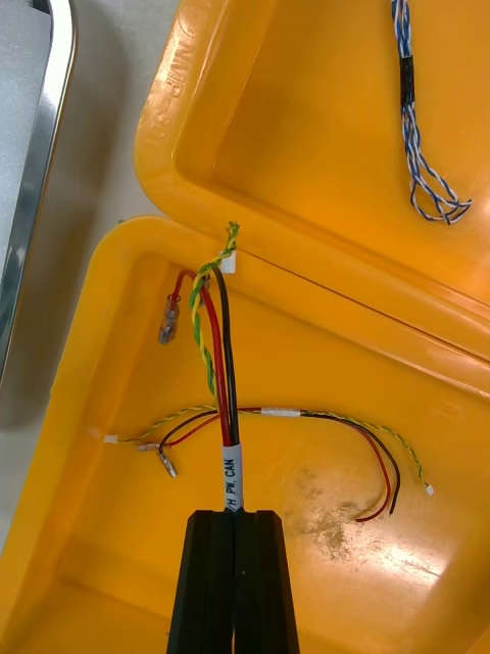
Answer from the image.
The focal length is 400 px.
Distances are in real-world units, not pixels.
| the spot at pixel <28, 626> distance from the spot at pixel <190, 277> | 26.1 centimetres |
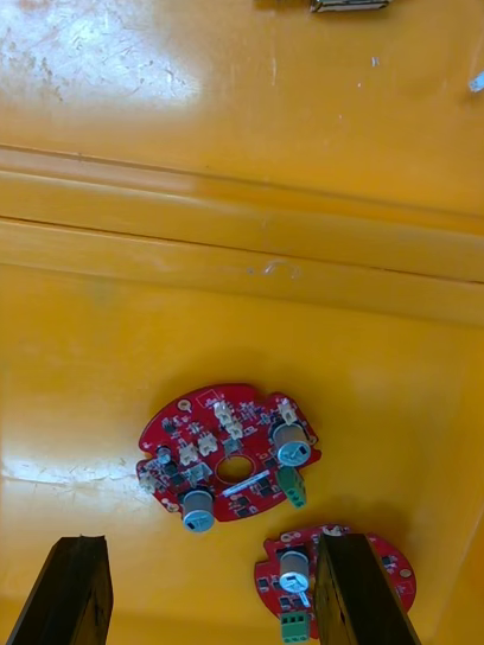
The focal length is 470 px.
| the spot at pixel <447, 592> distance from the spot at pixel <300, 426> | 16.0 centimetres |
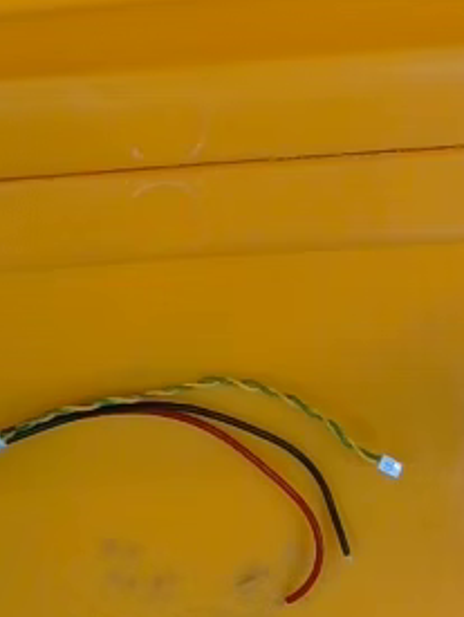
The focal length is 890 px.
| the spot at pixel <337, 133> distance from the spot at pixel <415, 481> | 12.6 centimetres |
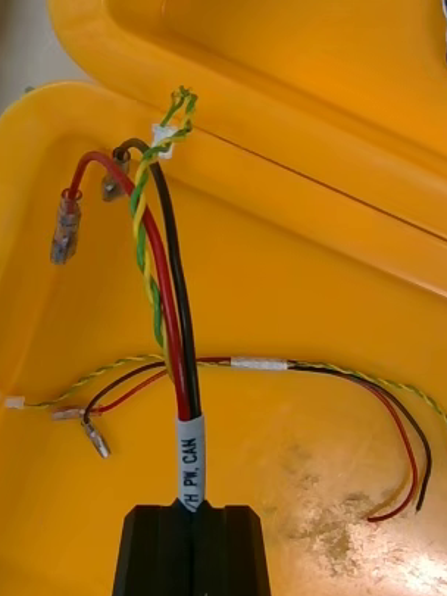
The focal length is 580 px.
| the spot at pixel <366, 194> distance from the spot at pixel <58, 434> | 18.2 centimetres |
